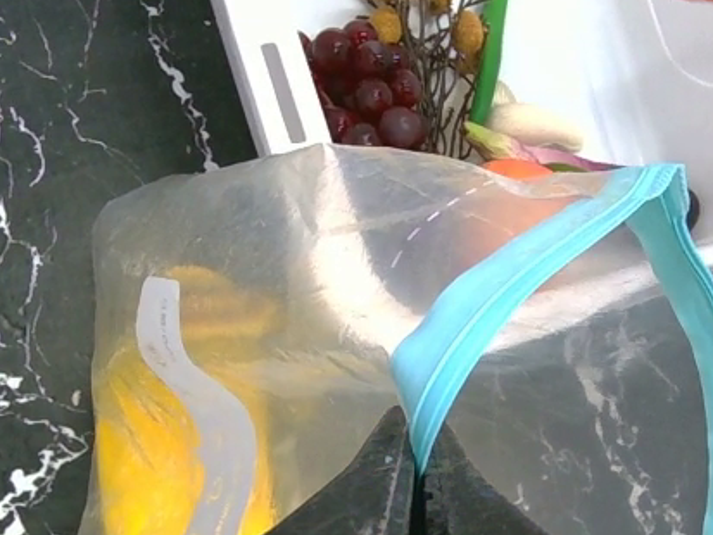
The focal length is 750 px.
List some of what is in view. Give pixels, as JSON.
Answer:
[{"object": "zip-top bag", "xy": [282, 254]}, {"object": "white strip", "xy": [201, 409]}]

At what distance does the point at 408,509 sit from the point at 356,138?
0.292 m

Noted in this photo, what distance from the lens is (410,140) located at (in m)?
0.375

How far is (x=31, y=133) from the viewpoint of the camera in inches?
15.18

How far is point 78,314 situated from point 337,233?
0.176 metres

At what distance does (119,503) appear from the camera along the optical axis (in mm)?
335

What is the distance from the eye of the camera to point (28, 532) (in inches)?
13.61

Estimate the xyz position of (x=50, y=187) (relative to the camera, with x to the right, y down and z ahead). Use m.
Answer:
(-0.147, -0.038, 0.382)

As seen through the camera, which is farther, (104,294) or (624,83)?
(624,83)

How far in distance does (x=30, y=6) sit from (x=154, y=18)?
0.059 meters

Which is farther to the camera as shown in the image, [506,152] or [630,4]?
[630,4]

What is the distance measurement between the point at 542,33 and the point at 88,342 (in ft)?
1.093

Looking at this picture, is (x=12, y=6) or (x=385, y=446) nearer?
(x=385, y=446)

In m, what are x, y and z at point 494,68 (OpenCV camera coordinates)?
(0.081, -0.114, 0.435)

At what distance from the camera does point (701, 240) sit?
17.93 inches

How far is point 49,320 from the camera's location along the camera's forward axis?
36.9cm

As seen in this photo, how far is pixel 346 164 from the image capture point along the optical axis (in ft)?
0.866

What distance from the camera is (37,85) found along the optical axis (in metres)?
0.392
